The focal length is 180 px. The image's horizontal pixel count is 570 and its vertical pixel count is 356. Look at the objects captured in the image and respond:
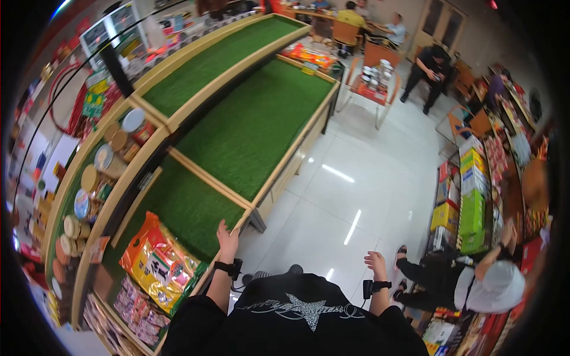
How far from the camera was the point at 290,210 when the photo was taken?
146.2 cm

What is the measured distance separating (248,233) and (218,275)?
1019 mm

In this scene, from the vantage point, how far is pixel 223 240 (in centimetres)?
48.9

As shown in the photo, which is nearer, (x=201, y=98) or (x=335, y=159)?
(x=201, y=98)

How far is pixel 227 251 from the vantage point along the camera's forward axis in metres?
0.457

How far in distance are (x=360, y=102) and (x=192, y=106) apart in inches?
86.22

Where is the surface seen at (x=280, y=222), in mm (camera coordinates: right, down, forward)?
(-21, 380, 1403)

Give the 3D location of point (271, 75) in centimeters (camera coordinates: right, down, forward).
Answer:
(-8.5, -72.9, 120.9)

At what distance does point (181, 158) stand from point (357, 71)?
1828mm

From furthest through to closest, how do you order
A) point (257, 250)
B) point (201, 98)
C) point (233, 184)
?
point (257, 250), point (233, 184), point (201, 98)

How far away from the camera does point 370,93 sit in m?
1.525

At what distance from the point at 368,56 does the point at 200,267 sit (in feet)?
7.637

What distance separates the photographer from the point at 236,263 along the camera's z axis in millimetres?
477

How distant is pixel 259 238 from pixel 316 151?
1.054 meters

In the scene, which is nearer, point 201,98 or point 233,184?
point 201,98

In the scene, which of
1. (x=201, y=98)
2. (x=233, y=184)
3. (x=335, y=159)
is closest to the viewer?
(x=201, y=98)

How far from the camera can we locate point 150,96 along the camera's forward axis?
1.849 ft

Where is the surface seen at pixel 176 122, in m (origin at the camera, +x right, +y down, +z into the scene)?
(-0.383, -0.185, 0.553)

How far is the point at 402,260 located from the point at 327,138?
142.8 cm

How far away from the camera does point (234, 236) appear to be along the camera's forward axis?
49.7cm

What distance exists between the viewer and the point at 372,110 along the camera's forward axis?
2096mm

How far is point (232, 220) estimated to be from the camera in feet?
2.713
